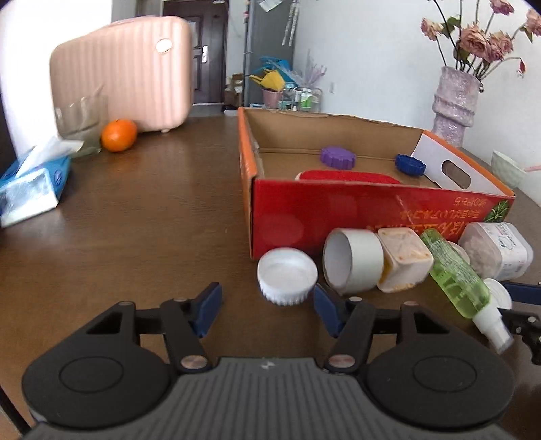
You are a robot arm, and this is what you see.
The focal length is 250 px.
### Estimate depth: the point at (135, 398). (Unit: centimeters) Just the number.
4.1

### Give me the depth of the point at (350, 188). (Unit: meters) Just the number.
0.160

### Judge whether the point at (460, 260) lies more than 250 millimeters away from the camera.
No

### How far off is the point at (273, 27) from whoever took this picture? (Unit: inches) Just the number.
86.9

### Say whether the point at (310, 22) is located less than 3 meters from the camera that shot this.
Yes

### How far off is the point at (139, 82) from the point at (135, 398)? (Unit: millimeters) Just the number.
476

